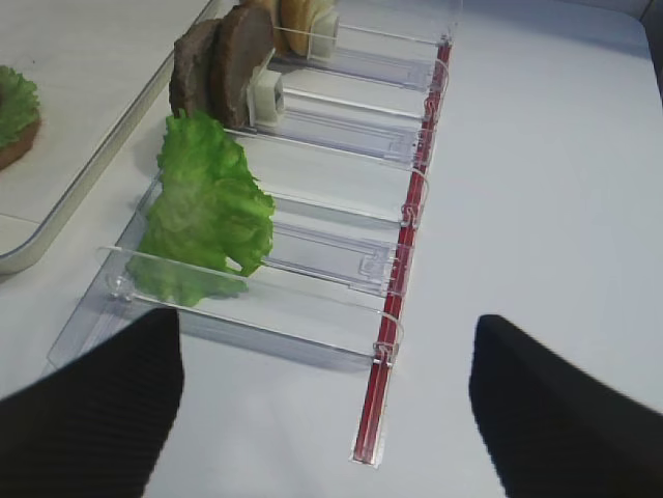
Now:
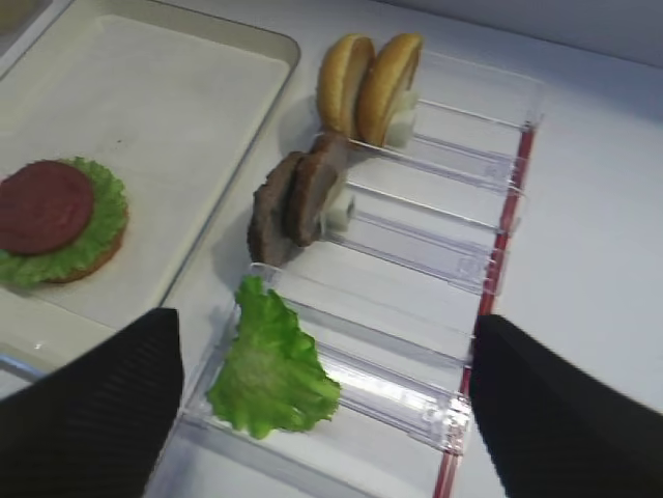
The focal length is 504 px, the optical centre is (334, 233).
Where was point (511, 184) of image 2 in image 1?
[432, 83]
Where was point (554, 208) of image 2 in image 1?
[473, 100]
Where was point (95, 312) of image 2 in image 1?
[2, 204]
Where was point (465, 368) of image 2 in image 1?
[401, 229]
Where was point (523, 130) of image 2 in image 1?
[440, 44]
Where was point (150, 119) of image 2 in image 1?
[67, 43]
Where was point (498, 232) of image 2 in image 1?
[424, 120]
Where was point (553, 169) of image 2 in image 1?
[468, 72]
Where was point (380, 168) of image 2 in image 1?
[306, 77]
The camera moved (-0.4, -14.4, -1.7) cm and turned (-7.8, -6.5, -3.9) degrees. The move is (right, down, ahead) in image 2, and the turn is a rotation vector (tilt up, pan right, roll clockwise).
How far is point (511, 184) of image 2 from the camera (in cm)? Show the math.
In image 1: (432, 83)
Lens distortion: small
Corrected for the turn = (432, 83) rotated by (7.8, 6.5, 3.9) degrees = (513, 8)
Parallax in y = 8 - 184 = -176 px
Pixels from centre = 8 - 233 = -225 px
Depth = (focal length × move down - pixels from centre × move ahead) / parallax = (504 × (-14.4) - (-225) × (-1.7)) / (-176) = (-7257.6 - 382.5) / (-176) = -7640.1 / (-176) = 43.4 cm
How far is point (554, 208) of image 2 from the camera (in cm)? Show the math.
In image 1: (473, 100)
Lens distortion: small
Corrected for the turn = (473, 100) rotated by (7.8, 6.5, 3.9) degrees = (557, 29)
Parallax in y = 29 - 208 = -179 px
Pixels from centre = 29 - 233 = -204 px
Depth = (focal length × move down - pixels from centre × move ahead) / parallax = (504 × (-14.4) - (-204) × (-1.7)) / (-179) = (-7257.6 - 346.8) / (-179) = -7604.4 / (-179) = 42.5 cm
